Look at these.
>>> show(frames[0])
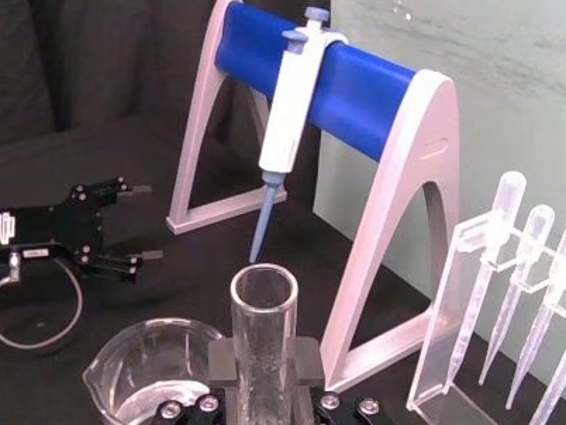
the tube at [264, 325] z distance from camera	13.3 cm
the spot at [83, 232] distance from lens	48.3 cm
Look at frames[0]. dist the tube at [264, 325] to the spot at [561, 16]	70.3 cm
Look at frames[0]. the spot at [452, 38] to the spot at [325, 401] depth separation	67.0 cm
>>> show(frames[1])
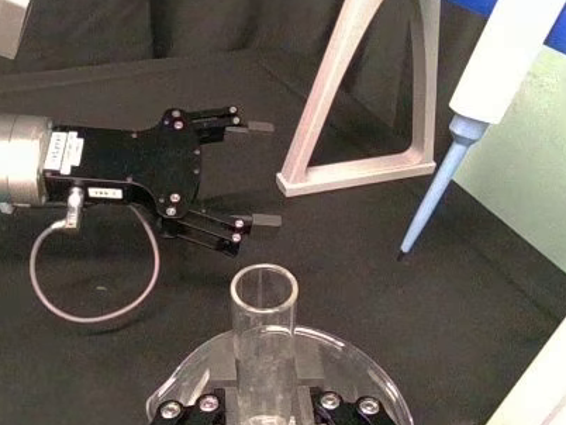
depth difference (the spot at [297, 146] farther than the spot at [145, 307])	11.3 cm
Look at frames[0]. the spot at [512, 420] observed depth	49.1 cm
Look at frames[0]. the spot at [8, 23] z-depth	74.0 cm
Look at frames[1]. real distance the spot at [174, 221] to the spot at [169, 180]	2.6 cm
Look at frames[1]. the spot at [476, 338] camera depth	41.7 cm
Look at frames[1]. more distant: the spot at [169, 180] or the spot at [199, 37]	the spot at [199, 37]
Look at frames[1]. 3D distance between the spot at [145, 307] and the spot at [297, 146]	20.5 cm
